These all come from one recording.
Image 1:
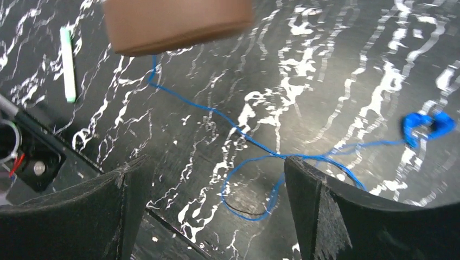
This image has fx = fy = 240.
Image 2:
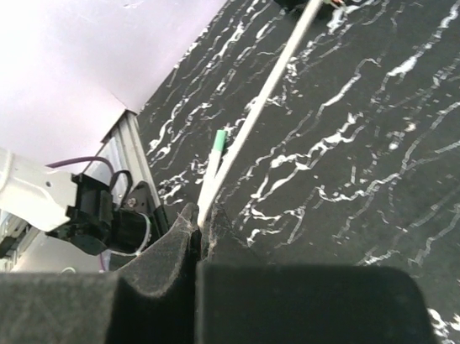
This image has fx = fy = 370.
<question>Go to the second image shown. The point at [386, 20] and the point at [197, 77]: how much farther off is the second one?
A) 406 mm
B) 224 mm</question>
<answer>B)</answer>
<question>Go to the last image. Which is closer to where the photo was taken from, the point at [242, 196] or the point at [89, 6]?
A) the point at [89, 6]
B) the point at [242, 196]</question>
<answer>B)</answer>
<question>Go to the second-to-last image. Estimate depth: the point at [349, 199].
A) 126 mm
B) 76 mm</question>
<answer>B)</answer>
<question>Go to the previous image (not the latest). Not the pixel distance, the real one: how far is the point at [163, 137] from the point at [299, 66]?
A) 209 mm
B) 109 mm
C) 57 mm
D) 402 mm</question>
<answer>A)</answer>
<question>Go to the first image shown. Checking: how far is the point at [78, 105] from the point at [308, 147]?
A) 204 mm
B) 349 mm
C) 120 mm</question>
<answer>B)</answer>
